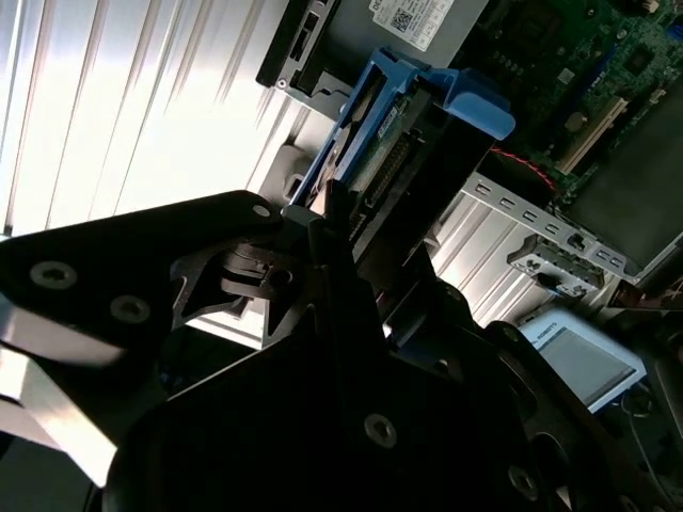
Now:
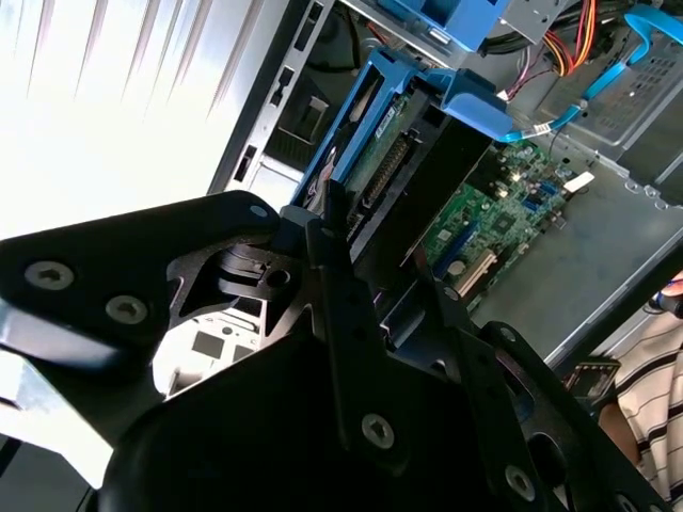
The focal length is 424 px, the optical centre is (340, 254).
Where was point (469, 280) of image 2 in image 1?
[587, 139]
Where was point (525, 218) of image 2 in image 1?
[666, 53]
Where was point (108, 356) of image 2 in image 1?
on the gripper
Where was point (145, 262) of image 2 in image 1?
on the gripper
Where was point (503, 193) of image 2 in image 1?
[652, 6]
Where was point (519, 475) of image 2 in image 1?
on the gripper
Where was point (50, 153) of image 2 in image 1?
out of view
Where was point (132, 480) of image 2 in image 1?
on the gripper
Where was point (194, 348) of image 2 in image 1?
hidden
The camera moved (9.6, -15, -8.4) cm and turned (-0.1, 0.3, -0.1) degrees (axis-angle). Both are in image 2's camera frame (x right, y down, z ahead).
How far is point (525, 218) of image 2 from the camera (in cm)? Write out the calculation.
In image 1: (666, 53)
Lens distortion: small
With the camera's turn undone = (666, 53) rotated by (0.1, -0.3, 0.1) degrees = (663, 53)
Parallax in y = 53 - 218 = -165 px
Pixels from centre = 53 - 254 = -201 px
Depth = (focal length * move down - pixels from centre * move ahead) / parallax = (424 * (-15) - (-201) * (-8.4)) / (-165) = (-6360 - 1688.4) / (-165) = -8048.4 / (-165) = 48.8 cm
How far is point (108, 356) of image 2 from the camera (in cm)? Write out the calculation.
In image 1: it moves with the camera, so can't triangulate
Depth: about 6.5 cm
